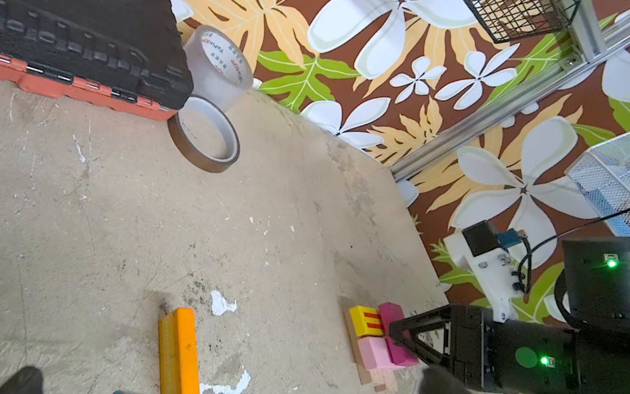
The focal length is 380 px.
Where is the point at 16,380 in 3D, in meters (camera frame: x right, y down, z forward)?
(-0.067, 0.039, 0.075)

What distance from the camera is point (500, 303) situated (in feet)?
1.36

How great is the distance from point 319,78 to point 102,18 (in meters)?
0.42

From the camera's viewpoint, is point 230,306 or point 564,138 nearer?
point 230,306

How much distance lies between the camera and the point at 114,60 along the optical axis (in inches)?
11.01

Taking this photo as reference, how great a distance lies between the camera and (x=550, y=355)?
36.5 centimetres

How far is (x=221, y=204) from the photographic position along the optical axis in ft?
1.29

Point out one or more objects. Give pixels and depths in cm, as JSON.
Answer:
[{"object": "wood block tower", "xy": [375, 344], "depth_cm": 44.3}]

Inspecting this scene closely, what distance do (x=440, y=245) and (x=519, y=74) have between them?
0.34 m

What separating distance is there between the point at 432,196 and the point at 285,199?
0.51m

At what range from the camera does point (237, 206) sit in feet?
1.35

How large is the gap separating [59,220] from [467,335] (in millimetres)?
360

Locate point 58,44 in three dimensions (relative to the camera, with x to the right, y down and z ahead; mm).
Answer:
(-189, -106, 242)

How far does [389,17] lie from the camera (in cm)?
59.9

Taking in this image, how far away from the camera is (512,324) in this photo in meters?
0.40

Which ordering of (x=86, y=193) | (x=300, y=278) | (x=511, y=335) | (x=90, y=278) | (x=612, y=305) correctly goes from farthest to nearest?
(x=300, y=278) > (x=511, y=335) > (x=612, y=305) > (x=86, y=193) > (x=90, y=278)

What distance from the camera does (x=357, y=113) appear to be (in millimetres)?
763

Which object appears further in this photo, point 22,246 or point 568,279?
point 568,279
